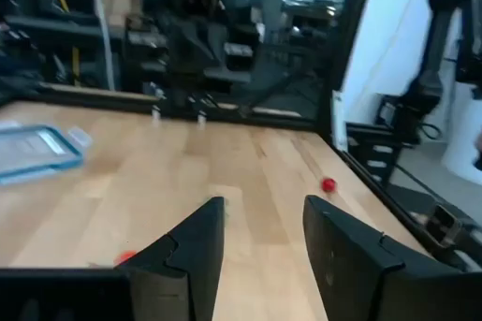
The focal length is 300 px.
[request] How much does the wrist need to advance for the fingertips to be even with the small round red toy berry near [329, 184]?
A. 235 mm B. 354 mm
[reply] B. 354 mm
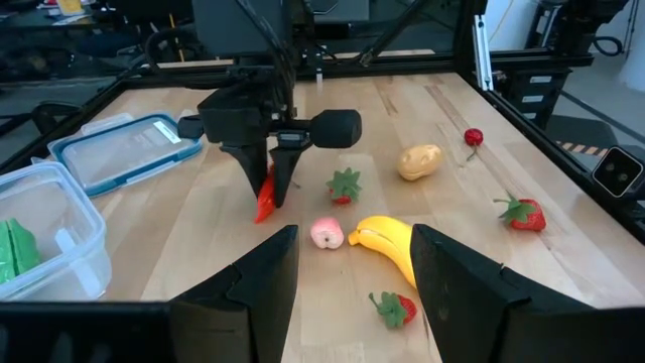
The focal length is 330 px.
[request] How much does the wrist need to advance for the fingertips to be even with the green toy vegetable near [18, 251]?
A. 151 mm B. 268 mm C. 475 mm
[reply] A. 151 mm
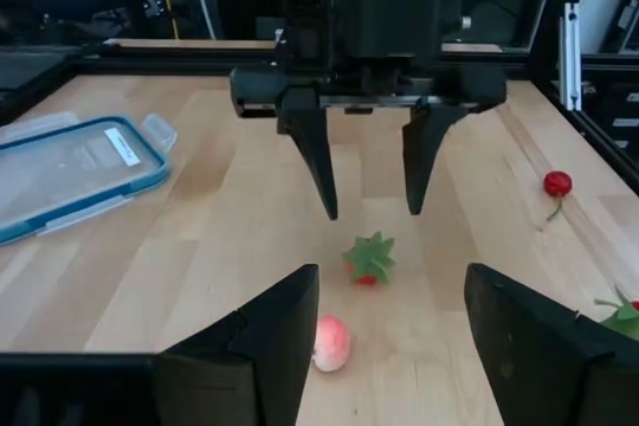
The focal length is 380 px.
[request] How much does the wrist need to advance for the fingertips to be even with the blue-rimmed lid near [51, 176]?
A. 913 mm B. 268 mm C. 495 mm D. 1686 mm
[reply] B. 268 mm
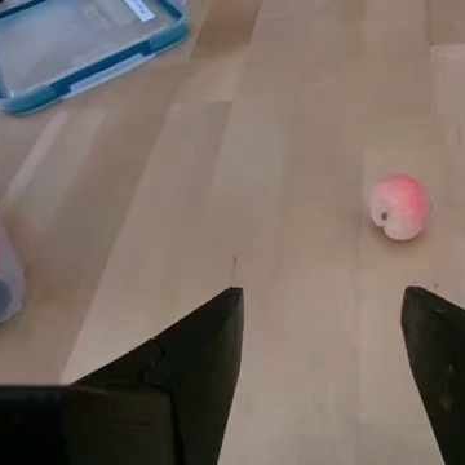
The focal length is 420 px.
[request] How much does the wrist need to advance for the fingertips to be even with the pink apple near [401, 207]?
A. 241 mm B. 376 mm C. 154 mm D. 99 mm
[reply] D. 99 mm
